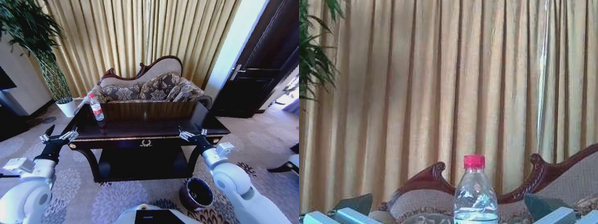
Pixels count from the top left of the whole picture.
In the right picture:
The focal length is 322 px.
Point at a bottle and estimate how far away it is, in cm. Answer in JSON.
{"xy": [475, 191], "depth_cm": 46.2}
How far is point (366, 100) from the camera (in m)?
2.484
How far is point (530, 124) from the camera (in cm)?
238.6
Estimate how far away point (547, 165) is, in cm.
187.6
